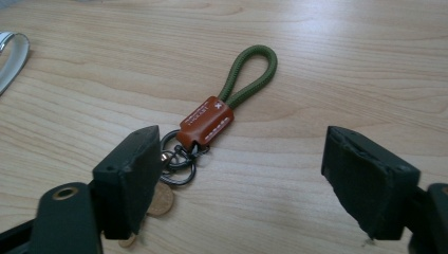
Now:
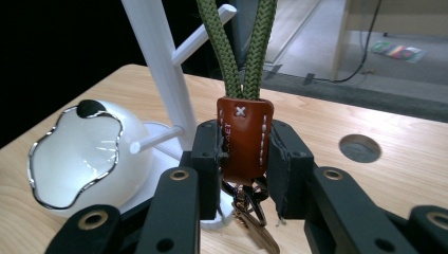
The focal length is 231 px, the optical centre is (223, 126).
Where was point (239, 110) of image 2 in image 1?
moved
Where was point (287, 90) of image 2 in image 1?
out of view
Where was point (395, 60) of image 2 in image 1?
out of view
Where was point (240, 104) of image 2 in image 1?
moved
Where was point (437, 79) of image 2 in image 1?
out of view
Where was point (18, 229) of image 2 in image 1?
out of view
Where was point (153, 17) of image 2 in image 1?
out of view
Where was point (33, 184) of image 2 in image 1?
out of view
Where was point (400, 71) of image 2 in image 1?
out of view
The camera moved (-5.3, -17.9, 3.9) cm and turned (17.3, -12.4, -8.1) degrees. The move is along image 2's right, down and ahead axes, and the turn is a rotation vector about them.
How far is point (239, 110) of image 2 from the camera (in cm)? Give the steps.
Same point in image 1: it moved, so can't triangulate
Depth by eye ≈ 8.5 cm
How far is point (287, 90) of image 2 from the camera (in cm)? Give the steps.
Same point in image 1: out of view, so can't triangulate
Depth by eye ≈ 146.9 cm
